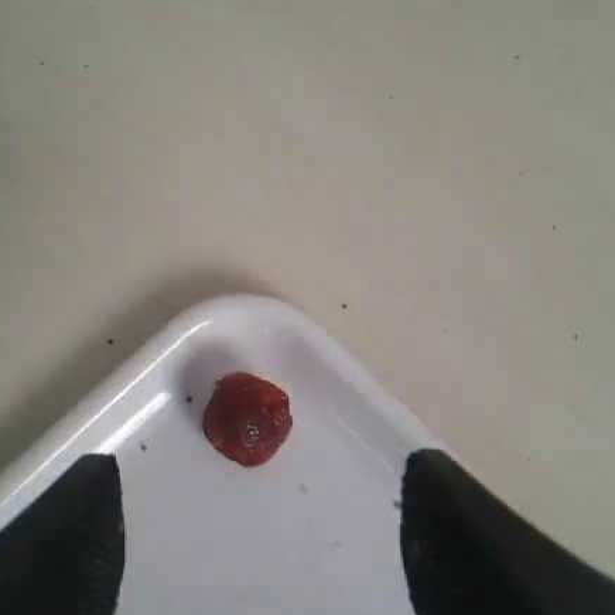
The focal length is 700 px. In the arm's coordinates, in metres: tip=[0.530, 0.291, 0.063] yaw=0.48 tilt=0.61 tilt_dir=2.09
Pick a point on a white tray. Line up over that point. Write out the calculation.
White tray: pixel (263, 570)
Going straight down, the gripper lands at: (264, 498)
Gap right in the image ≈ 0.000 m
Gap up in the image ≈ -0.019 m
Image right, in the arm's axes = (cos(yaw), sin(yaw)) = (cos(0.48), sin(0.48)) = (0.887, 0.462)
Image up, in the arm's axes = (-sin(yaw), cos(yaw)) = (-0.462, 0.887)
Move = gap right × image right + gap up × image up = 0.000 × (0.887, 0.462) + (-0.019) × (-0.462, 0.887) = (0.009, -0.017) m
Goal = tip + move = (0.530, 0.291) + (0.009, -0.017) = (0.539, 0.274) m
Length of the move = √(0.009² + (-0.017)²) = 0.019 m
Lined up already (within 0.02 m)? 0.019 < 0.02, so yes
